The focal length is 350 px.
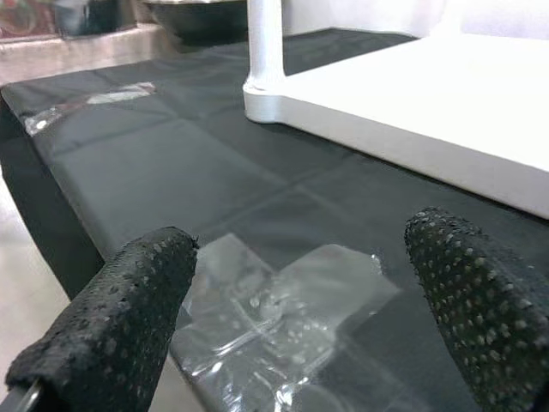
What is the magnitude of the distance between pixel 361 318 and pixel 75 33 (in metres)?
1.111

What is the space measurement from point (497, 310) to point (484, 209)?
194 millimetres

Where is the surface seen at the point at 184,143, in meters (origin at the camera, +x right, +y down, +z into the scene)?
(-0.086, -0.057, 0.322)

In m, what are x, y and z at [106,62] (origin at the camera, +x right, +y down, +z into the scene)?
(-0.501, -0.419, 1.021)

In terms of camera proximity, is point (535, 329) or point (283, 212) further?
point (283, 212)

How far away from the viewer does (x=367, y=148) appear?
298mm

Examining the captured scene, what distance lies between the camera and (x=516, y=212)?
0.752 ft

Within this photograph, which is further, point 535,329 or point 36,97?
point 36,97

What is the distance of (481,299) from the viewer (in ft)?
0.222

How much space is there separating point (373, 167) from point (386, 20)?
0.713 meters

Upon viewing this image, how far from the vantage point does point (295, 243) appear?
20.4 centimetres

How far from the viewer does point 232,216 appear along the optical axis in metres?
0.227

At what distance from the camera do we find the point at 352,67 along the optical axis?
1.418 feet

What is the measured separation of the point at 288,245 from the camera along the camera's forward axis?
8.02 inches

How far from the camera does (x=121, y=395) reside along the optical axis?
0.061 metres

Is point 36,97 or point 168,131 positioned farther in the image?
point 36,97

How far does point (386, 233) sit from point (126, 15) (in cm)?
117.6

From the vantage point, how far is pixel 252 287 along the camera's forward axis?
0.178m

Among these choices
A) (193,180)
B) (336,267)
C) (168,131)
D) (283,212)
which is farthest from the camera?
(168,131)

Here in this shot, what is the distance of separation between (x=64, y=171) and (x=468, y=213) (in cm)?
30.6

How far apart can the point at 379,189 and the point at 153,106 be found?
291 mm

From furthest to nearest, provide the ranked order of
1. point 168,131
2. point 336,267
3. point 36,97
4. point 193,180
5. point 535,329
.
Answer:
1. point 36,97
2. point 168,131
3. point 193,180
4. point 336,267
5. point 535,329

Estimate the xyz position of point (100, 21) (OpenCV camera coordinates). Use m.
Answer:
(-0.503, -0.523, 0.988)
